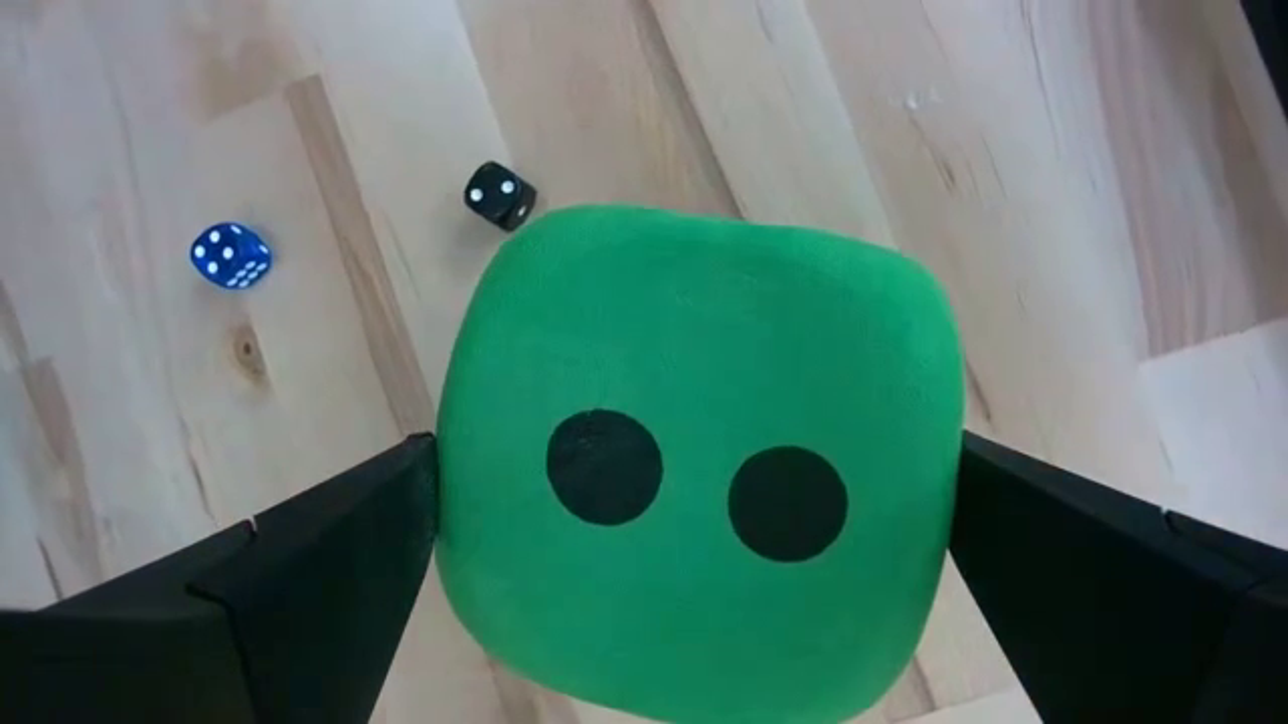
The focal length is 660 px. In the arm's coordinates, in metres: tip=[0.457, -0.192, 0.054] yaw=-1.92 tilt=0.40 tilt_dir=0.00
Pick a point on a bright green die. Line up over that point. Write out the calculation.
Bright green die: pixel (693, 463)
Going straight down, the gripper lands at: (705, 472)
Error right in the picture ≈ 0.000 m
Error up in the picture ≈ 0.004 m
Picture right, in the arm's axes = (cos(yaw), sin(yaw)) = (cos(-1.92), sin(-1.92)) = (-0.342, -0.940)
Picture up, in the arm's axes = (-sin(yaw), cos(yaw)) = (0.940, -0.342)
Move = error right × picture right + error up × picture up = 0.000 × (-0.342, -0.940) + 0.004 × (0.940, -0.342) = (0.004, -0.001) m
New position = tip + move = (0.457, -0.192) + (0.004, -0.001) = (0.461, -0.193) m
Length of the move = √(0.004² + (-0.001)²) = 0.004 m
Already lined up (within 0.02 m)? 0.004 < 0.02, so yes
